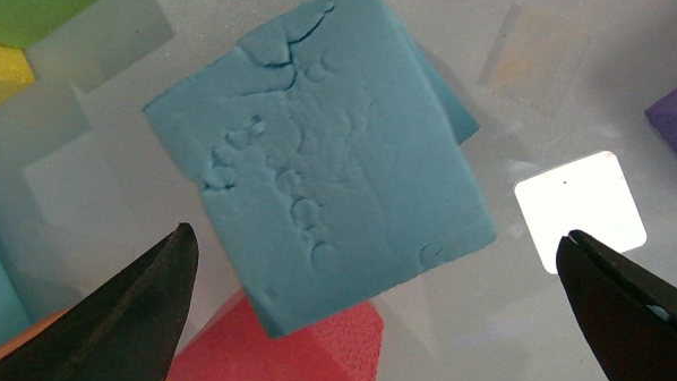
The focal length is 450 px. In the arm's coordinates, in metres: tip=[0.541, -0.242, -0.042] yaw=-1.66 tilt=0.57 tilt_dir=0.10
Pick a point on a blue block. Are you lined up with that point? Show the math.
Blue block: pixel (0, 318)
Going straight down, the gripper lands at: (372, 243)
Offset right in the image ≈ -0.199 m
Offset up in the image ≈ -0.068 m
Image right, in the arm's axes = (cos(yaw), sin(yaw)) = (cos(-1.66), sin(-1.66)) = (-0.089, -0.996)
Image up, in the arm's axes = (-sin(yaw), cos(yaw)) = (0.996, -0.089)
Move = offset right × image right + offset up × image up = -0.199 × (-0.089, -0.996) + (-0.068) × (0.996, -0.089) = (-0.050, 0.204) m
New position = tip + move = (0.541, -0.242) + (-0.050, 0.204) = (0.491, -0.038) m
Distance to move = √((-0.050)² + 0.204²) = 0.210 m
Lined up (within 0.02 m)? 0.210 ≥ 0.02, so no
